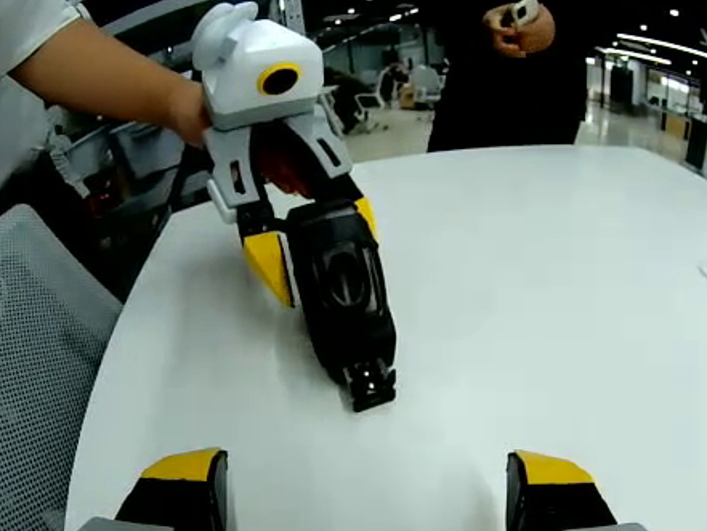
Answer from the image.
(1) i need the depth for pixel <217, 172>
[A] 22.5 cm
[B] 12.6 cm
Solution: [A] 22.5 cm
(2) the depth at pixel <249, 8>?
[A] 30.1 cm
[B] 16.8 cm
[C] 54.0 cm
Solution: [B] 16.8 cm
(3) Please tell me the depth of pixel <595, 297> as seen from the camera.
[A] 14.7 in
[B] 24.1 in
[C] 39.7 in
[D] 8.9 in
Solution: [D] 8.9 in
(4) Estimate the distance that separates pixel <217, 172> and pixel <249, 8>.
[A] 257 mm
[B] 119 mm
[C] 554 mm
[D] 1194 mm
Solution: [B] 119 mm
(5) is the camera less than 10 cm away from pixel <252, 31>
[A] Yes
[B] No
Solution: [B] No
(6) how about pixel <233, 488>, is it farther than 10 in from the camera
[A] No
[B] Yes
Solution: [A] No
